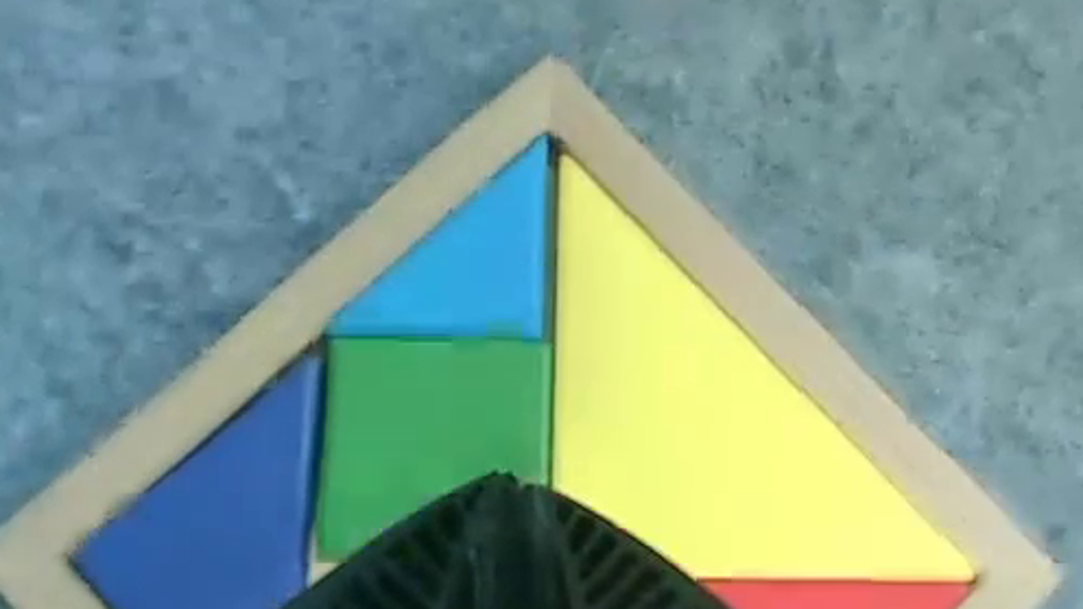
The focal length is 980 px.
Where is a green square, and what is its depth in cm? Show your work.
Pixel: (422, 415)
Edge pixels: (322, 449), (549, 449)
Apparent size = 549 - 322 = 227 px
Physical size ≈ 3.5 cm
Distance = focal length · physical size / apparent size = 980 · 3.5 / 227 = 15.1 cm
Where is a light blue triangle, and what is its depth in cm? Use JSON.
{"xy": [472, 280], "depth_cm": 15.8}
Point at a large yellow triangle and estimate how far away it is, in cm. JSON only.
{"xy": [684, 437], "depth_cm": 15.8}
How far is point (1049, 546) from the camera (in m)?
0.169
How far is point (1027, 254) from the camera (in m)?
0.175
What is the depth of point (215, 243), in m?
0.164
